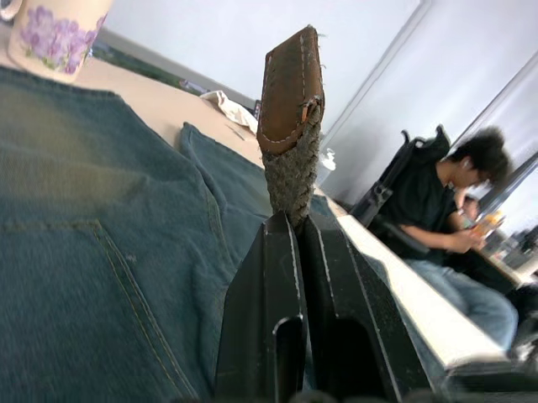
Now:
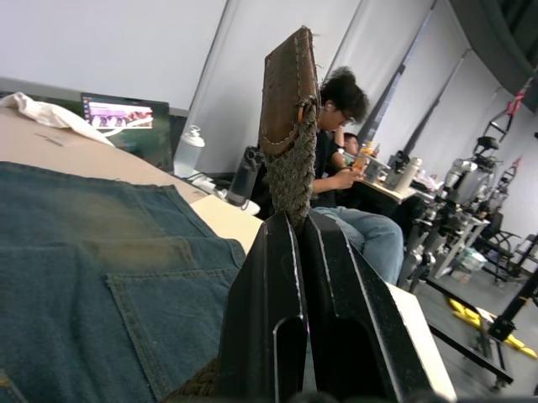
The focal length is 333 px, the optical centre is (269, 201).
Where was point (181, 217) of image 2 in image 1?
hidden
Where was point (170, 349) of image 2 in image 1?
hidden
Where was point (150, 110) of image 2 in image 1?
hidden
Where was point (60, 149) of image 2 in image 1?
[242, 142]
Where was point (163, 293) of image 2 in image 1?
hidden
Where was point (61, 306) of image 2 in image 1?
hidden
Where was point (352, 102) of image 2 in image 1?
[494, 166]
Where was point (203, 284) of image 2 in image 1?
hidden
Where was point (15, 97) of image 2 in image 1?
[217, 94]
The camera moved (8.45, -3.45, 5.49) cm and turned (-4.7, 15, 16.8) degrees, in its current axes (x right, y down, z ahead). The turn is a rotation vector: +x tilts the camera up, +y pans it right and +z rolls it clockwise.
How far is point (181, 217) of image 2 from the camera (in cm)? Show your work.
Match in image 1: hidden, so can't triangulate
Depth ≈ 46.1 cm
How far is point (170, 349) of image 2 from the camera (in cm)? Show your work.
Match in image 1: hidden, so can't triangulate
Depth ≈ 25.0 cm
